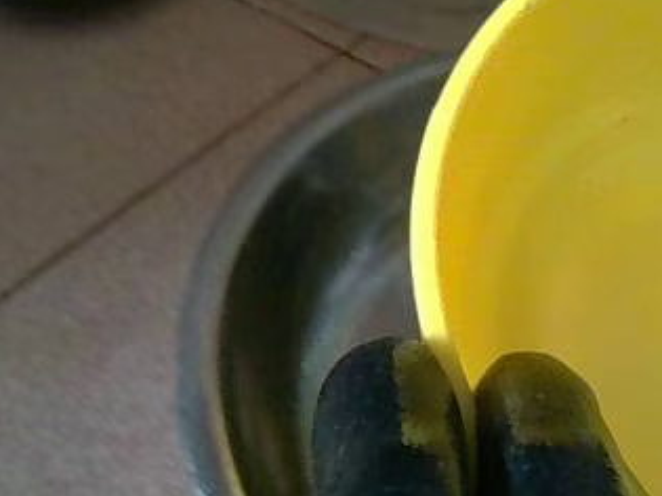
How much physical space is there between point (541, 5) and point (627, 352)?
0.058 meters

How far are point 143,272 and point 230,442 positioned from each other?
59 mm

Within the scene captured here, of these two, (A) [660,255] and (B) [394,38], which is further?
(B) [394,38]

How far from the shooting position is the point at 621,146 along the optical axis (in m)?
0.148

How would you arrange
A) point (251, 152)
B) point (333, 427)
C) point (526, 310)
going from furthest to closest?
point (251, 152) → point (526, 310) → point (333, 427)

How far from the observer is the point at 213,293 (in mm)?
178

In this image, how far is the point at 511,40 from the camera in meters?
0.119

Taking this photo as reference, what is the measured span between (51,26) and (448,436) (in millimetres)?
218

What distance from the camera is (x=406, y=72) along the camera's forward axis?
0.732ft

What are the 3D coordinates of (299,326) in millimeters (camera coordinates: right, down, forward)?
(-6, 15, 165)

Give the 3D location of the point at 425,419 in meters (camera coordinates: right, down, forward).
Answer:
(0.009, 0.016, 0.076)

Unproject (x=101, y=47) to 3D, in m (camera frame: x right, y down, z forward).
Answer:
(-0.064, -0.056, 0.252)

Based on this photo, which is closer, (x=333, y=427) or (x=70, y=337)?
(x=333, y=427)

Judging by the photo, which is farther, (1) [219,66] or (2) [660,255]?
(1) [219,66]

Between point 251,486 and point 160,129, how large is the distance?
11.6 cm

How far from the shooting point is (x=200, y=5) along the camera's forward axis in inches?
10.40

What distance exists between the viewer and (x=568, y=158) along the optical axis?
0.145 metres

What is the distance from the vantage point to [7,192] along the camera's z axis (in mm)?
215

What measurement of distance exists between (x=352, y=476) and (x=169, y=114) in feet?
0.586

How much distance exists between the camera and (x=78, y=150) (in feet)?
0.737

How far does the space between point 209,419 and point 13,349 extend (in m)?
0.053

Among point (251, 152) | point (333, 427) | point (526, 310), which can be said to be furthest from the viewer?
point (251, 152)

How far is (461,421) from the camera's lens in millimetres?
84
